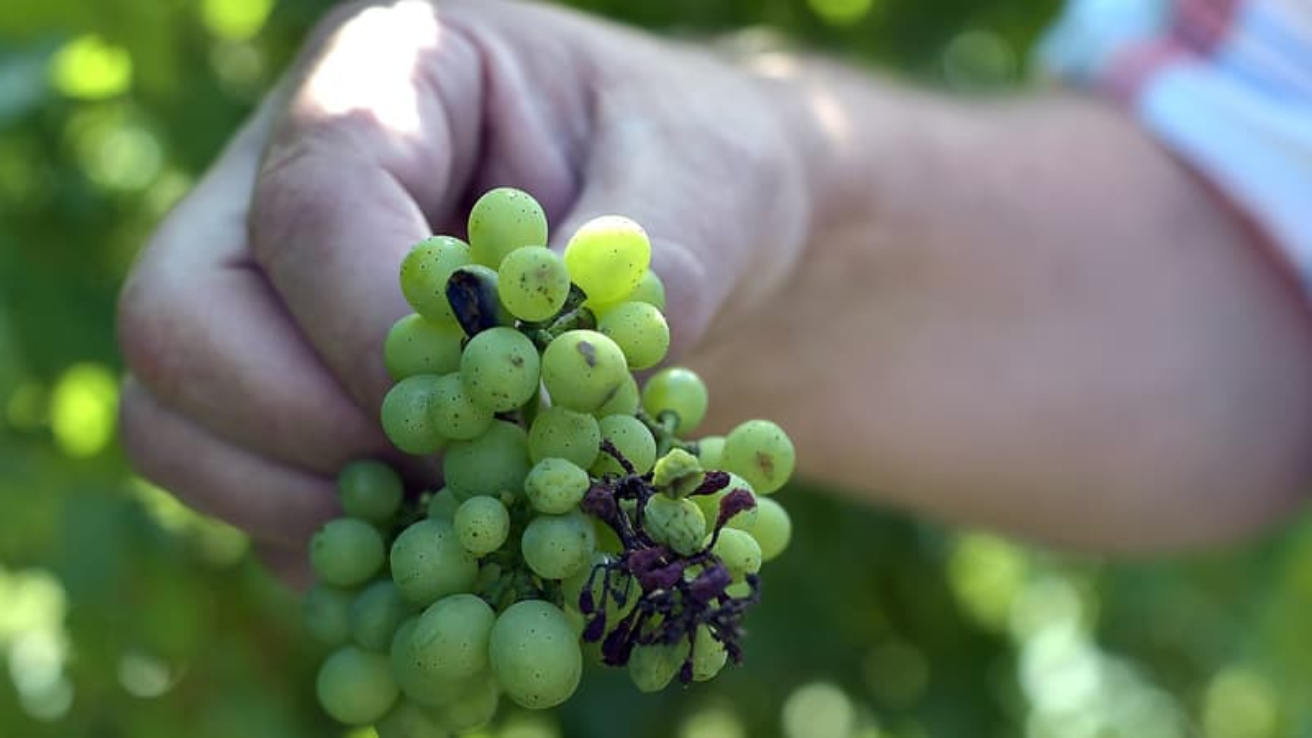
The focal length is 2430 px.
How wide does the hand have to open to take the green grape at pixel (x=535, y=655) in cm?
1.1 centimetres
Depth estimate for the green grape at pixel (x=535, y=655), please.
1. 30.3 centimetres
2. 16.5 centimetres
1. 30.3 centimetres
